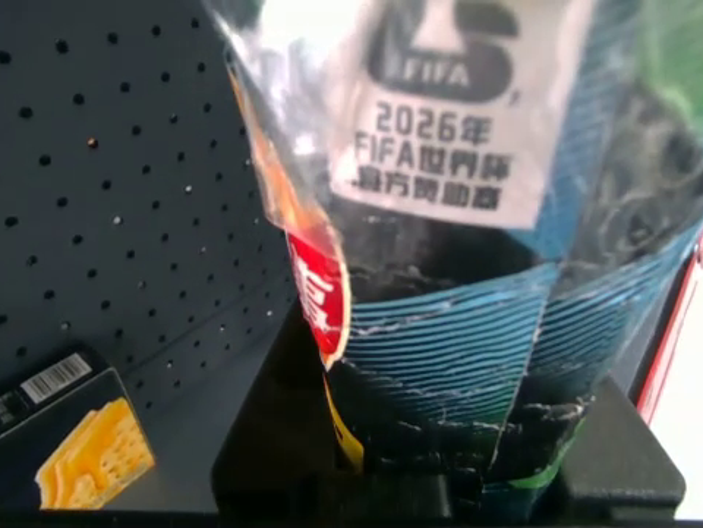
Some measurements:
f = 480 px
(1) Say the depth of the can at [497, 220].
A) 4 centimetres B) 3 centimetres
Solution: A
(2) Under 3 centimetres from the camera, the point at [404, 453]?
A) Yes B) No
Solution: B
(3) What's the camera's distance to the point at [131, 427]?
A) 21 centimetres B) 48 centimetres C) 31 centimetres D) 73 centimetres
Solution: C
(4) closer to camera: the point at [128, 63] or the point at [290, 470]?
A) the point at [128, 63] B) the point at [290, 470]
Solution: B
